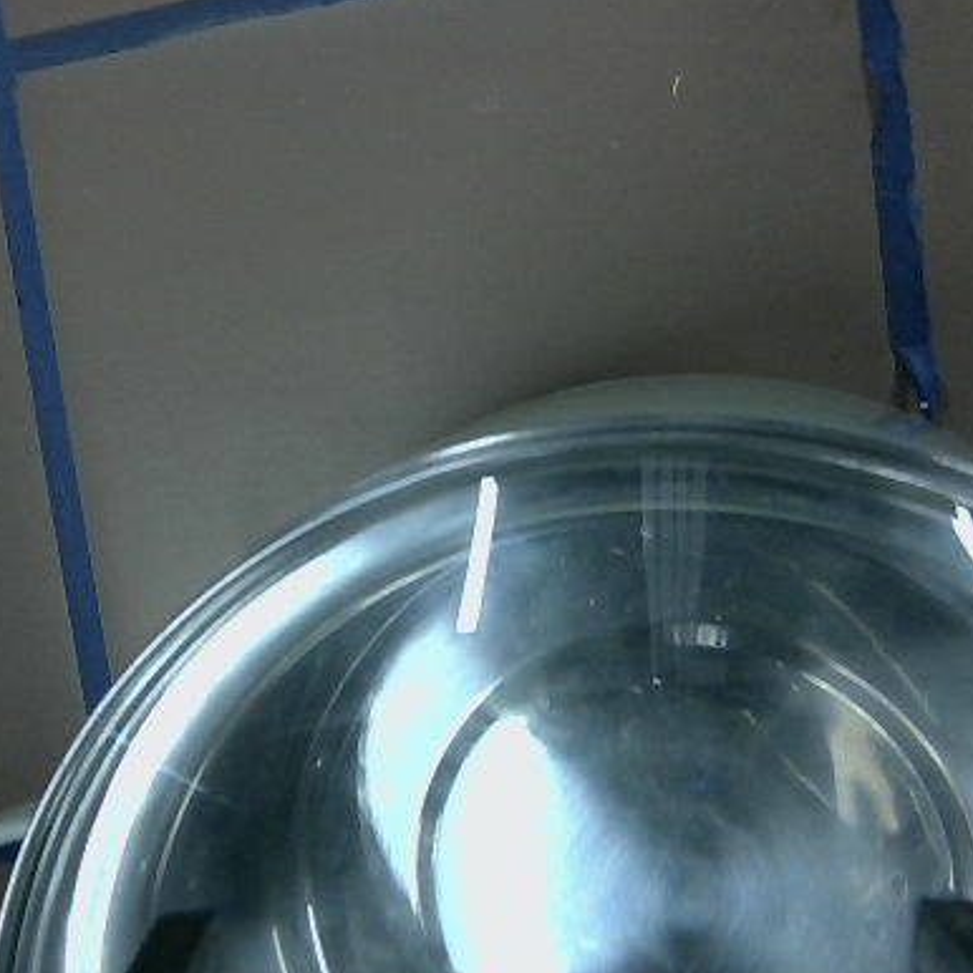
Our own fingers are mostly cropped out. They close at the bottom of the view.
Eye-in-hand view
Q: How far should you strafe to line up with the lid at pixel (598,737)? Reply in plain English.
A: Roughly 19 mm to the right for the lid at pixel (598,737).
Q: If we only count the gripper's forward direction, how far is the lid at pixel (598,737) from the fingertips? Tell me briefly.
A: About 127 mm along the axis.
